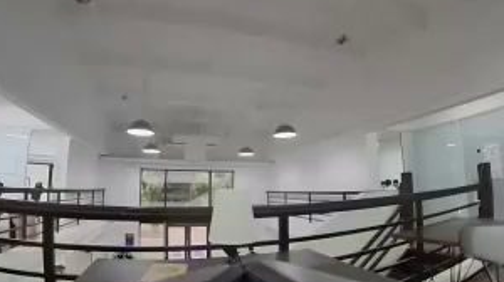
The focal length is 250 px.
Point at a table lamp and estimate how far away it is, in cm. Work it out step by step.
Location: (234, 219)
Opposite edges: (210, 225), (252, 225)
Size in the image = 252 - 210 = 42 px
Actual size ≈ 13.3 cm
Distance from the camera = focal length × actual size / size in the image = 250 × 13.3 / 42 = 79.2 cm
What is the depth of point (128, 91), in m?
4.69
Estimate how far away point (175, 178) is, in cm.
615.9
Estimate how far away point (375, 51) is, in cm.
413.1
